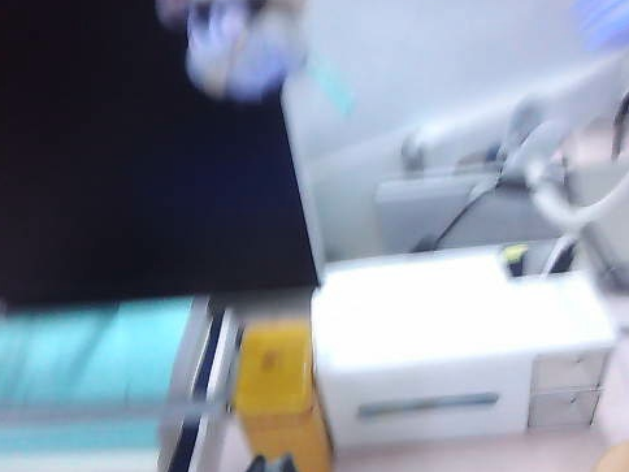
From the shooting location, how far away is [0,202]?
412mm

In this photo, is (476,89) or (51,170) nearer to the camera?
(51,170)

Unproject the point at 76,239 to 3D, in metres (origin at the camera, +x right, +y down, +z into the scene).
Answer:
(-0.171, 0.003, 0.430)

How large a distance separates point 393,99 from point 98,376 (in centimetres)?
39.4

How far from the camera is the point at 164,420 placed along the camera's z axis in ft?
1.60

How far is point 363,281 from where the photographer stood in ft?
1.83

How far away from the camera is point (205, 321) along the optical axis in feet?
1.97

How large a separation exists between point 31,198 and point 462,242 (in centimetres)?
42.9

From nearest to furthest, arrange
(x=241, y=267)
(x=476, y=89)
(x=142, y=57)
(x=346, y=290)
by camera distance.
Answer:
1. (x=142, y=57)
2. (x=241, y=267)
3. (x=346, y=290)
4. (x=476, y=89)

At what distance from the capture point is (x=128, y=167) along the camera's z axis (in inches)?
15.42

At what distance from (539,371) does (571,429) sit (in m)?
0.09

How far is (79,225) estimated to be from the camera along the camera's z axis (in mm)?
422

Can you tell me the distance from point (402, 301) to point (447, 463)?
0.494ft

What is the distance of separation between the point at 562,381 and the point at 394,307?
0.15 metres

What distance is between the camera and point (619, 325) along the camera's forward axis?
24.59 inches

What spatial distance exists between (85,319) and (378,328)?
30.7 cm

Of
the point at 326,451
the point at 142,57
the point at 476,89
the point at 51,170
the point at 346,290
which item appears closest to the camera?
the point at 142,57

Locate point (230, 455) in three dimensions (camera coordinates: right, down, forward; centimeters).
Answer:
(-8.0, 20.9, 56.5)

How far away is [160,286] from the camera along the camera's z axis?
0.45 metres

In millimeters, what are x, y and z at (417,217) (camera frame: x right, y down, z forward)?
(113, -20, 643)

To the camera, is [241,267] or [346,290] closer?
[241,267]

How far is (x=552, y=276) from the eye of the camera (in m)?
0.53

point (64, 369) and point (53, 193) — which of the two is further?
point (64, 369)
